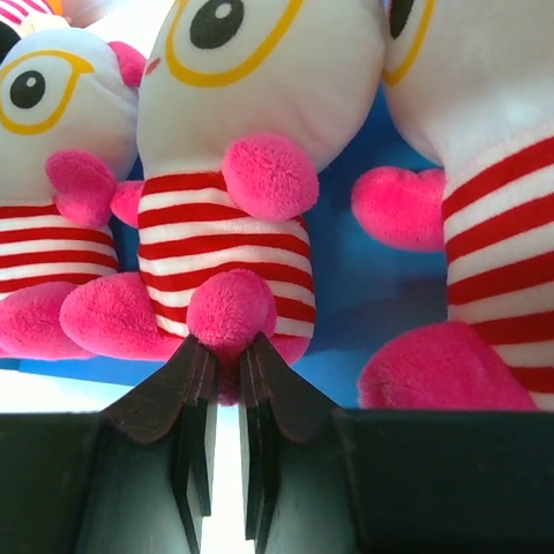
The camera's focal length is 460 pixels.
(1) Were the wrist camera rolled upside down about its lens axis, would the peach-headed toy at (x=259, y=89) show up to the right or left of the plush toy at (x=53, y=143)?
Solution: left
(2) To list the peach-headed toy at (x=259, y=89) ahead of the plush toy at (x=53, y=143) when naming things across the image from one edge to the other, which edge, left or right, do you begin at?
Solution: right
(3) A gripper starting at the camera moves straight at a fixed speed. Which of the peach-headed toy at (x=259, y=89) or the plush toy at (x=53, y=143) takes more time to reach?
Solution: the plush toy
